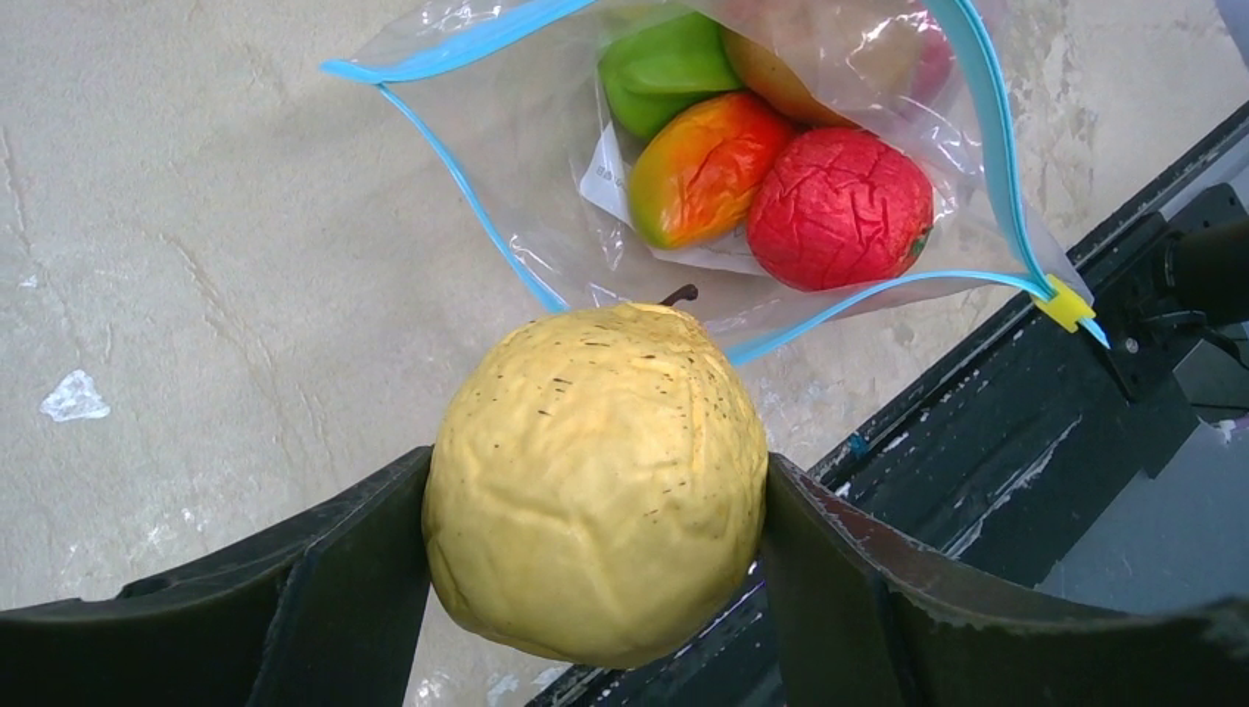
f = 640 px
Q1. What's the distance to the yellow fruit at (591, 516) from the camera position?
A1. 10.7 cm from the camera.

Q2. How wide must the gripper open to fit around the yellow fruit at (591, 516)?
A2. 6.4 cm or so.

